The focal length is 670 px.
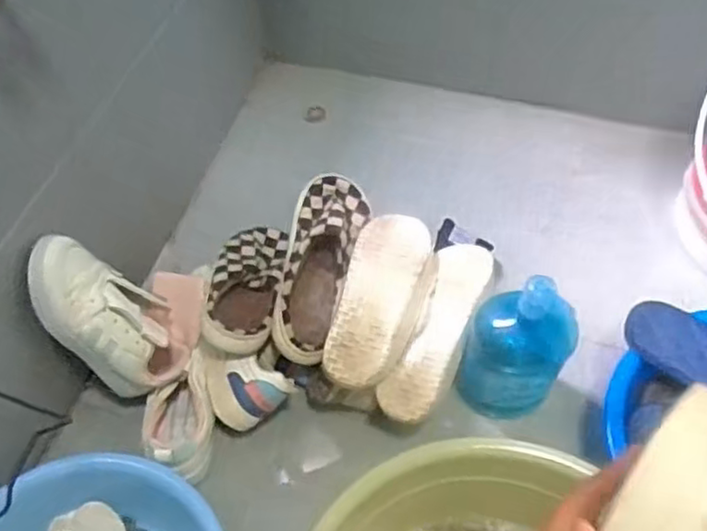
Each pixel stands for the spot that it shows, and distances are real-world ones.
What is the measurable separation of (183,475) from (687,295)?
72.1 centimetres

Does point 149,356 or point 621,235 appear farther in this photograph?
point 621,235

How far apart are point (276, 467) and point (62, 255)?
0.390m

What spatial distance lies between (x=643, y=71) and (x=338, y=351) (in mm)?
774

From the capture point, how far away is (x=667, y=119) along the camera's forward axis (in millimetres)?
1186

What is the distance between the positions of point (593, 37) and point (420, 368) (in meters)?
0.719

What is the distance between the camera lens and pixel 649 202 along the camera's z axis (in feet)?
3.506

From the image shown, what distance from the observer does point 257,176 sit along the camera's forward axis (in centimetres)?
109.6

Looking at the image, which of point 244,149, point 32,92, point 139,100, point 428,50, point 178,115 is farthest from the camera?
point 428,50

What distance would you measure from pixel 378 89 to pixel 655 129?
0.479 m

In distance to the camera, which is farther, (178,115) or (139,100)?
(178,115)

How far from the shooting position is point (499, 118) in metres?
1.202

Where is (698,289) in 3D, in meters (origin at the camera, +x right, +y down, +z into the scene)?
(0.487, 0.033, 0.978)

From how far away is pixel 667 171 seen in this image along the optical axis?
1.098 m

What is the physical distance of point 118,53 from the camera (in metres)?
0.810

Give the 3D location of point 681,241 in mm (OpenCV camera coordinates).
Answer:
(487, -35, 1027)

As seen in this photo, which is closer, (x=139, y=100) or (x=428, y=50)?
(x=139, y=100)

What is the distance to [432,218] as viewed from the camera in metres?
1.028

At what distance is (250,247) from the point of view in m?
0.940

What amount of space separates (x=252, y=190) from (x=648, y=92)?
2.293 ft

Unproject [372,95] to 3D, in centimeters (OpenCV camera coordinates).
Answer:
(3.4, -30.1, 119.9)

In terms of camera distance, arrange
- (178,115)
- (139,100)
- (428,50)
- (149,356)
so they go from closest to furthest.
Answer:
(149,356) < (139,100) < (178,115) < (428,50)

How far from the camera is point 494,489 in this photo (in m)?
0.781
